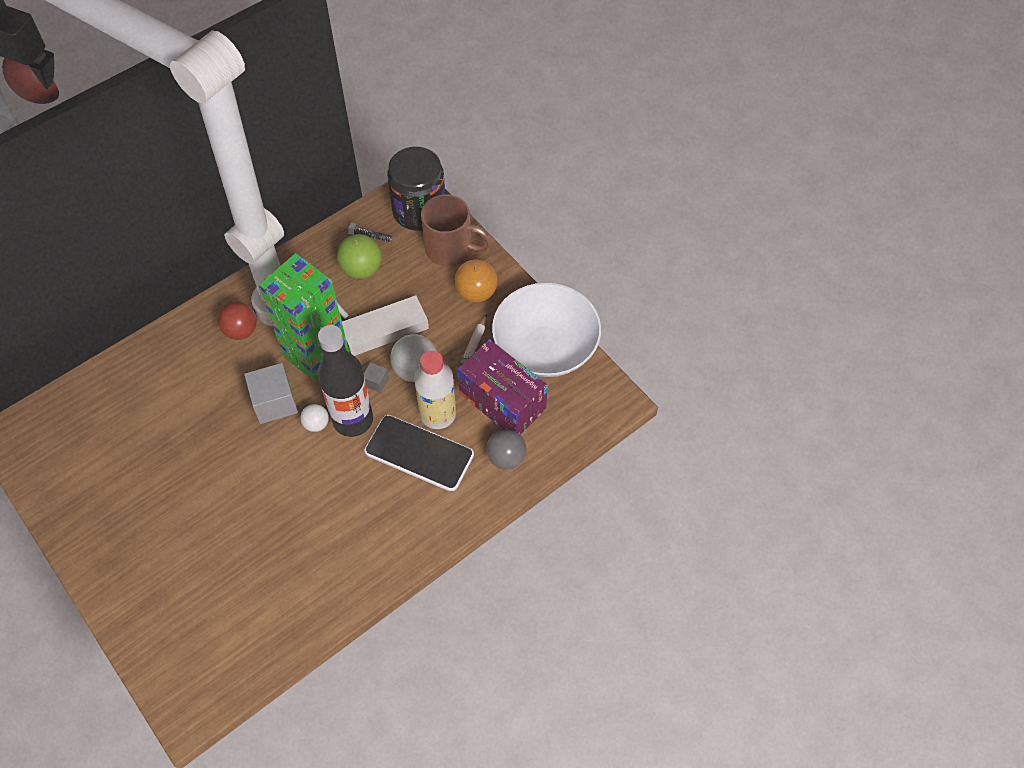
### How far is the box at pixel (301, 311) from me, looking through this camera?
approximately 1.45 m

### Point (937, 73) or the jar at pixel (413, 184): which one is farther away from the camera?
point (937, 73)

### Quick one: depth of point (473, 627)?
approximately 2.21 m

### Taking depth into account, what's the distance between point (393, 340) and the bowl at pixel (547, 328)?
approximately 0.23 m

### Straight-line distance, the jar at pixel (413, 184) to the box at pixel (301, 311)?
approximately 0.31 m

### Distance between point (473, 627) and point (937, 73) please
approximately 1.98 m

